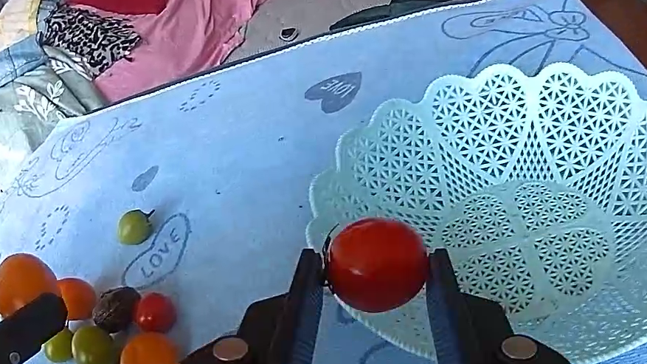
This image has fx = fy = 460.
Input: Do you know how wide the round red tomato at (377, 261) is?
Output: 1.1 in
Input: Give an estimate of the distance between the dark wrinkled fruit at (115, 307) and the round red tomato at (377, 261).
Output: 9.4 in
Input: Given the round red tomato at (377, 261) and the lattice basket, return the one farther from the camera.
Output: The lattice basket
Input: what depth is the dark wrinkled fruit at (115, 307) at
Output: 10.1 in
